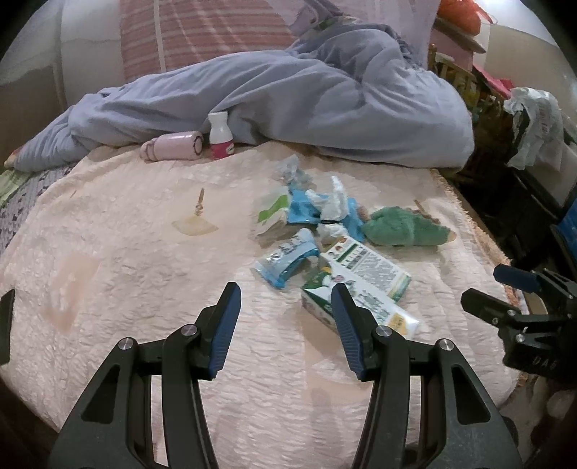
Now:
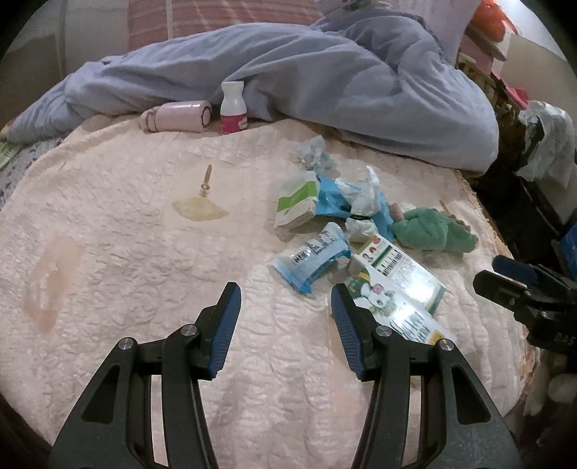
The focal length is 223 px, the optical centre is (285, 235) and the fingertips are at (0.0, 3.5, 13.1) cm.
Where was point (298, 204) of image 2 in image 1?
[273, 215]
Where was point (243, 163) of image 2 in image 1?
[231, 185]
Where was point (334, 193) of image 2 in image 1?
[306, 204]
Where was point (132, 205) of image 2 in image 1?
[138, 225]
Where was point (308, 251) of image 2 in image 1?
[280, 253]
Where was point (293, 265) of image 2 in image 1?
[268, 265]
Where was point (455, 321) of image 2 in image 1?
[427, 308]
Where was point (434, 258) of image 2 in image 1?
[406, 252]
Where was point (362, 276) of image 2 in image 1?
[325, 269]
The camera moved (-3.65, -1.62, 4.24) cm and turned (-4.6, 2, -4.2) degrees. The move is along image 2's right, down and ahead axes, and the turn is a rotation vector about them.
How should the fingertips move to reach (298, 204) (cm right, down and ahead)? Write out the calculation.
Same point in image 1: (273, 215)
Lens distortion: small
Corrected for the turn = (273, 215) rotated by (4.6, -2, 4.2) degrees = (267, 196)
Parallax in x = 267 - 298 = -31 px
Pixels from centre = 267 - 285 = -18 px
Depth = (focal length × move right - pixels from centre × move ahead) / parallax = (223 × (-3.65) - (-18) × 4.24) / (-31) = (-813.95 - (-76.32)) / (-31) = -737.63 / (-31) = 23.8 cm
Right of the camera = (x - centre x) × depth / focal length = (298 - 285) × 23.8 / 223 = 1.4 cm
Down from the camera = (y - centre y) × depth / focal length = (204 - 235) × 23.8 / 223 = -3.3 cm
Offset = (right, down, depth) - fingertips = (1.4, -3.3, 23.8) - (0.0, 3.5, 13.1) = (1.4, -6.8, 10.7) cm
Would the fingertips close on that exact spot? no
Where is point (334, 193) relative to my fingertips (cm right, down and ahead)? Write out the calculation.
Same point in image 1: (306, 204)
Lens distortion: small
Corrected for the turn = (306, 204) rotated by (4.6, -2, 4.2) degrees = (301, 187)
Parallax in x = 301 - 334 = -33 px
Pixels from centre = 301 - 285 = 16 px
Depth = (focal length × move right - pixels from centre × move ahead) / parallax = (223 × (-3.65) - 16 × 4.24) / (-33) = (-813.95 - 67.84) / (-33) = -881.79 / (-33) = 26.7 cm
Right of the camera ≈ 6.1 cm
Down from the camera ≈ -5.2 cm
Offset = (right, down, depth) - fingertips = (6.1, -5.2, 26.7) - (0.0, 3.5, 13.1) = (6.1, -8.7, 13.6) cm
Would the fingertips close on that exact spot? no
